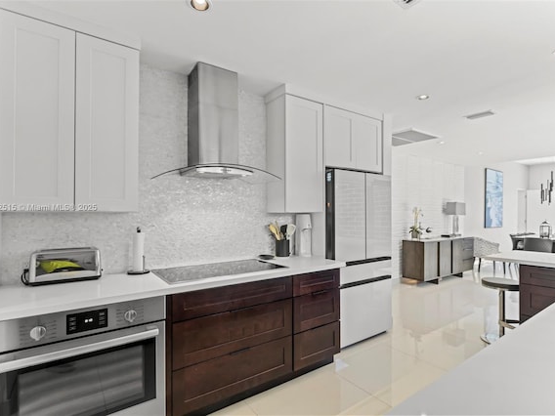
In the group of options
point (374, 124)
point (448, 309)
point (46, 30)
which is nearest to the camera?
point (46, 30)

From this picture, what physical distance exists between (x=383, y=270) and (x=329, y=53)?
7.52 ft

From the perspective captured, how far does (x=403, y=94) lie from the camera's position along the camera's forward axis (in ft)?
10.5

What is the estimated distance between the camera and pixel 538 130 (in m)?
4.60

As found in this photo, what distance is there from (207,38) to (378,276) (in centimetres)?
278

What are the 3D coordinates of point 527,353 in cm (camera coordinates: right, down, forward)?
(79, 46, 99)

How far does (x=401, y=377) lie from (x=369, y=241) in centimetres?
129

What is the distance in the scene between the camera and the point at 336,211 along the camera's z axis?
10.3ft

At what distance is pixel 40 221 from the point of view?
2162mm

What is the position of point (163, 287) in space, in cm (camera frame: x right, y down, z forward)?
(-69, 48, 195)

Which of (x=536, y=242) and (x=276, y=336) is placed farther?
(x=536, y=242)

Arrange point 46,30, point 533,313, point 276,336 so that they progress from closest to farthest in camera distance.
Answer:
point 46,30
point 276,336
point 533,313

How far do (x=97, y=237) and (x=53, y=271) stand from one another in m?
0.38

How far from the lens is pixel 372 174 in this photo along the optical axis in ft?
11.3

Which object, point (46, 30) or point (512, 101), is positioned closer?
point (46, 30)

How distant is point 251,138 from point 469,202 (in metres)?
6.83

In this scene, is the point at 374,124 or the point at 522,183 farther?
the point at 522,183

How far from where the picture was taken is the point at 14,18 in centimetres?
185

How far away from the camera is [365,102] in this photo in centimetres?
342

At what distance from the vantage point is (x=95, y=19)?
2020 millimetres

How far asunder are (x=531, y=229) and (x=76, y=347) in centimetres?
1109

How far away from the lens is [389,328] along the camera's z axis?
357 centimetres

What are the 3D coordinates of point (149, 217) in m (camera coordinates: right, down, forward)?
(-1.01, 0.07, 2.56)
